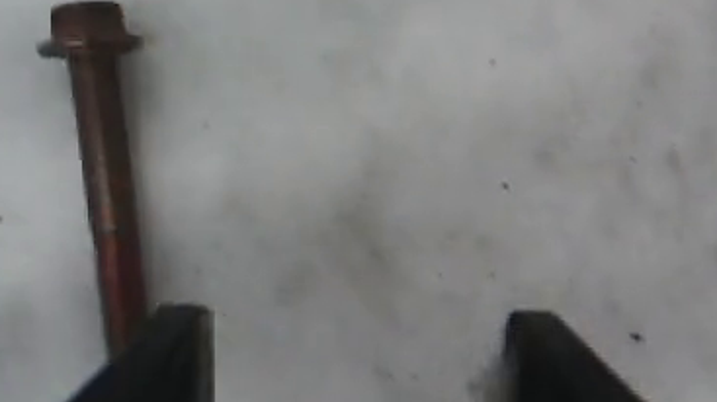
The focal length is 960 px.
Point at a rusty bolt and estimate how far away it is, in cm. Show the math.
Location: (98, 162)
Opposite edges: (80, 2), (148, 305)
Apparent size = √((148 − 80)² + (305 − 2)²) = 311 px
Physical size ≈ 6.2 cm
Distance from the camera = focal length × physical size / apparent size = 960 × 6.2 / 311 = 19.1 cm
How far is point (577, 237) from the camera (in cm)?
21.9
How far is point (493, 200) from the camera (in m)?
0.216
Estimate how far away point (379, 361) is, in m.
0.206
